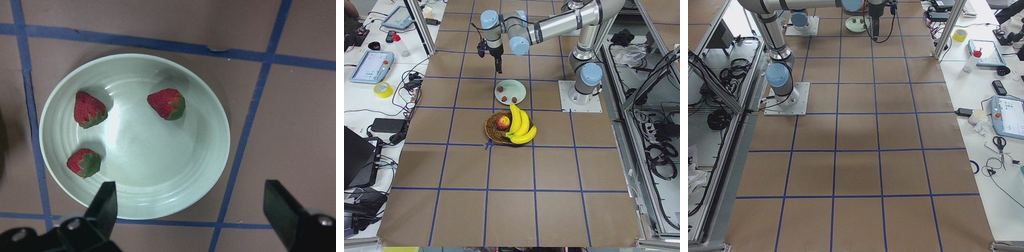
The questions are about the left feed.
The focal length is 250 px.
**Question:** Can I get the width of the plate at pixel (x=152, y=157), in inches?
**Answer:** Somewhere near 7.6 inches.

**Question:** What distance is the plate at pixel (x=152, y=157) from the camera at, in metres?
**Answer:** It's roughly 0.285 metres from the lens.

